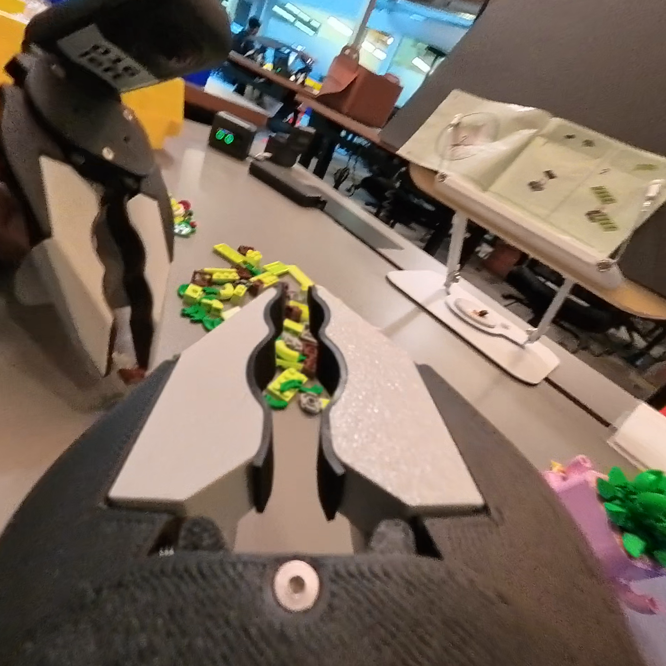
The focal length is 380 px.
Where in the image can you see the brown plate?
[132, 374]

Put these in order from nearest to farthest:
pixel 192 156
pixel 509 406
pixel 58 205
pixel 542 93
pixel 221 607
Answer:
1. pixel 221 607
2. pixel 58 205
3. pixel 509 406
4. pixel 542 93
5. pixel 192 156

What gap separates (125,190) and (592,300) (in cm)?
245.1

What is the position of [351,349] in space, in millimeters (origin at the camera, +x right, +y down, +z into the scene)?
(4, 4, 100)

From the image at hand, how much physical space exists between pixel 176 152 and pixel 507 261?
3.793 m

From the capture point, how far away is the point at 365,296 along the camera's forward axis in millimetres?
445

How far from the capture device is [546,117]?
426 millimetres

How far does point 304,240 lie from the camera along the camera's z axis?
510 mm

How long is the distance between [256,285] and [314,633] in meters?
0.304

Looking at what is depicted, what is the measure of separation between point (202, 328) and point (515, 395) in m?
0.321

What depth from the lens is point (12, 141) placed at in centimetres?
14.7

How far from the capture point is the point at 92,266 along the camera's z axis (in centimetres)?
16.6

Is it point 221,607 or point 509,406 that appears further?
point 509,406

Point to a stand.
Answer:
[488,216]

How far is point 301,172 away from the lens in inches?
33.87

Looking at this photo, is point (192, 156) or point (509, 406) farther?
point (192, 156)

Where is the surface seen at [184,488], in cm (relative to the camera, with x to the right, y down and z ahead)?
(-2.6, 2.6, 6.4)

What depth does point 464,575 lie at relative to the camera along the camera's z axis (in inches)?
2.13

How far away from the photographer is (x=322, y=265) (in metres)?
0.468
